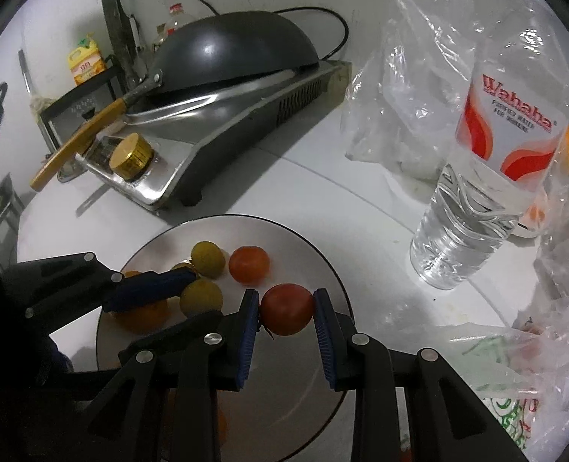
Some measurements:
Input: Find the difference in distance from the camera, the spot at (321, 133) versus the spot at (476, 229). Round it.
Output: 20 cm
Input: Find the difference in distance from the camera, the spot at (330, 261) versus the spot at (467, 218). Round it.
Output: 8 cm
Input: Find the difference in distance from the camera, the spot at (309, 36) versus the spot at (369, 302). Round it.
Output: 20 cm
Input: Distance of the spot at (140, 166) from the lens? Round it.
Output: 16 cm
